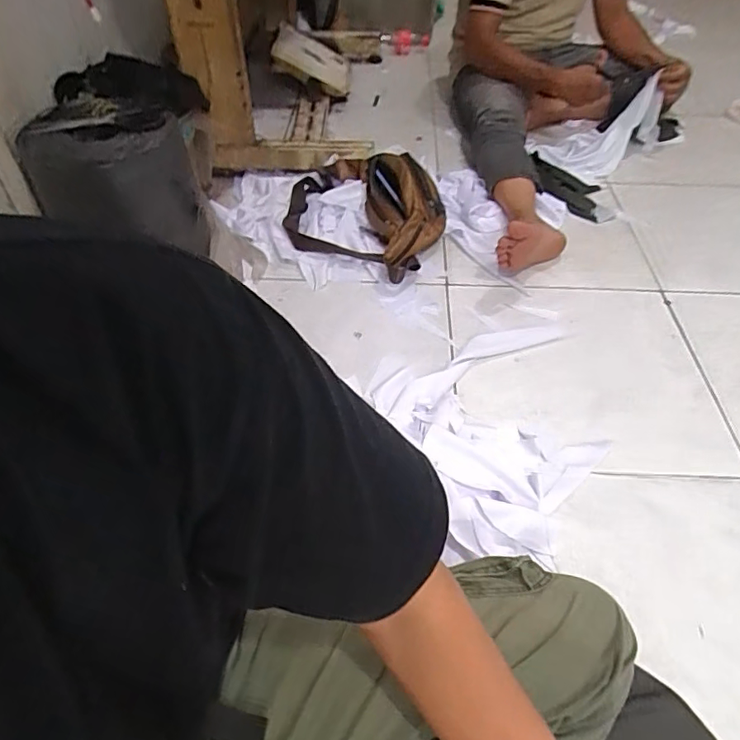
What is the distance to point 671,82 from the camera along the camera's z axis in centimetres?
117.3

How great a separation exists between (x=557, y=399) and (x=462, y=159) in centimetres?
76.5

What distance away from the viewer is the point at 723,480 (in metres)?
0.702

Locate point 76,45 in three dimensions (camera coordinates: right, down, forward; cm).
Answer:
(-55.4, -61.4, 99.8)

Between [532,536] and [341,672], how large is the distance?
304 mm

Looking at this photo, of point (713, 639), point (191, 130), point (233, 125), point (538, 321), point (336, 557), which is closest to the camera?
point (336, 557)

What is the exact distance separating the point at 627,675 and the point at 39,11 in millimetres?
1234

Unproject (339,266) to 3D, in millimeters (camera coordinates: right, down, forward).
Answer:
(-59, -202, 1028)

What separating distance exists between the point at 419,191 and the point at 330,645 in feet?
2.745

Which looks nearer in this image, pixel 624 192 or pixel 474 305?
pixel 474 305

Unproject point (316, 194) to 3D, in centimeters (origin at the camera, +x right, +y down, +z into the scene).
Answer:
(-11.1, -36.6, 110.3)

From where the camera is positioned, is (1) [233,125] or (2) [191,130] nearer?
(2) [191,130]

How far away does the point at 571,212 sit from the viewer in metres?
1.125

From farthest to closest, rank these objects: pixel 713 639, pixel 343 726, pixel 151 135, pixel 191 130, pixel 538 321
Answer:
pixel 191 130 > pixel 538 321 > pixel 151 135 > pixel 713 639 > pixel 343 726

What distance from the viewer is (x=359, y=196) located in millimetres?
1081

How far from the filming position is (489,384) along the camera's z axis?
819 millimetres

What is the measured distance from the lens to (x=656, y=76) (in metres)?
1.151

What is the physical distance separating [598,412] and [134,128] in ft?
2.692

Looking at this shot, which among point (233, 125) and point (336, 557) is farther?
point (233, 125)

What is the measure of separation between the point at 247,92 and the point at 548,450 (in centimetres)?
96.6

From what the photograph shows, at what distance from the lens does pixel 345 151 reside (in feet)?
3.854

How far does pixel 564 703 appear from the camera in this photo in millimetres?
433

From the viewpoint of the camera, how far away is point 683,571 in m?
0.619
